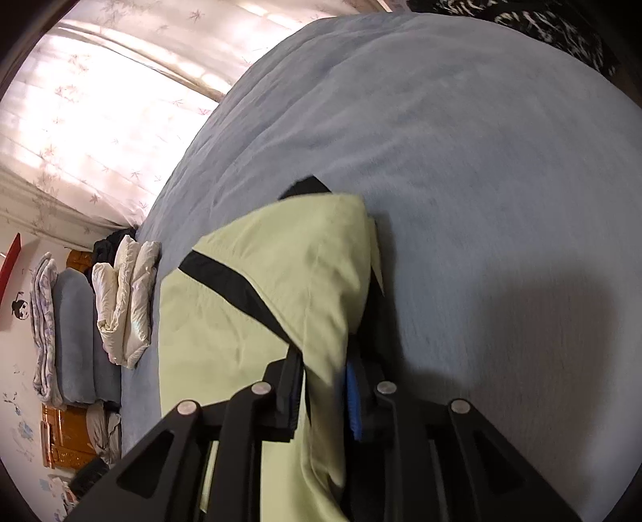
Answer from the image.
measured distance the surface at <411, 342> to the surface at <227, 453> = 9.9 centimetres
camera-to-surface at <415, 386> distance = 10.6 centimetres
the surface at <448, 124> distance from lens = 13.2 centimetres
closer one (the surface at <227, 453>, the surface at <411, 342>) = the surface at <227, 453>
